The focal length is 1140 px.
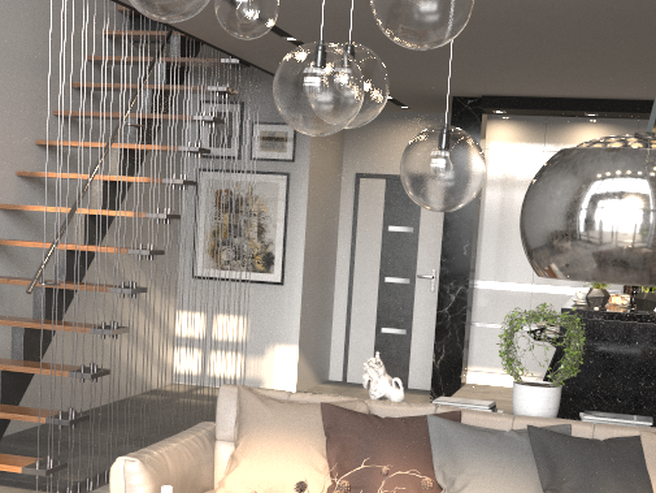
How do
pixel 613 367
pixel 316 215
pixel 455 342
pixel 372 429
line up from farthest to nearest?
pixel 316 215
pixel 455 342
pixel 613 367
pixel 372 429

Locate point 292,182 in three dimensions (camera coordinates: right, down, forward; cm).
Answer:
(-31, -55, 1014)

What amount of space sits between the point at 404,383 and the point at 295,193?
7.50 ft

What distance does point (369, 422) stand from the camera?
455cm

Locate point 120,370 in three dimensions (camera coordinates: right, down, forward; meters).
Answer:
(-1.71, 1.02, 9.29)

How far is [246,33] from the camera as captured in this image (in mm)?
3346

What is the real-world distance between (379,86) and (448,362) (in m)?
6.58

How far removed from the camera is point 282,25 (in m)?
6.62

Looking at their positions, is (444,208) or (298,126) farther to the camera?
(444,208)

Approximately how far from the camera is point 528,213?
1731mm

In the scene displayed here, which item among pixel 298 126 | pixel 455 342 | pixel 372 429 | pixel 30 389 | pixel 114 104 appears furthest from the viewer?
pixel 455 342

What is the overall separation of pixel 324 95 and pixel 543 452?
2053 millimetres

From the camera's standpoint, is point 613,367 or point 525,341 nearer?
point 613,367

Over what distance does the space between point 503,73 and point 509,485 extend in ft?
14.2

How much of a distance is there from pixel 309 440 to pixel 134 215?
9.58 ft

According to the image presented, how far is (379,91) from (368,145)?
799 centimetres

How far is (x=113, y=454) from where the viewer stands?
23.6ft

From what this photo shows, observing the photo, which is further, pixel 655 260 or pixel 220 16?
pixel 220 16

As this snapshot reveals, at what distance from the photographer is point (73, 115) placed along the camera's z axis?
7.98m

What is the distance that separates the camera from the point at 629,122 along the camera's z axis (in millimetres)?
9558

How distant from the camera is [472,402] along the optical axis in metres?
5.09

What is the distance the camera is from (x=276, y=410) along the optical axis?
15.4ft

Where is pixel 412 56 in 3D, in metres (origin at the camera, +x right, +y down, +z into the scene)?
(0.54, -1.21, 7.53)
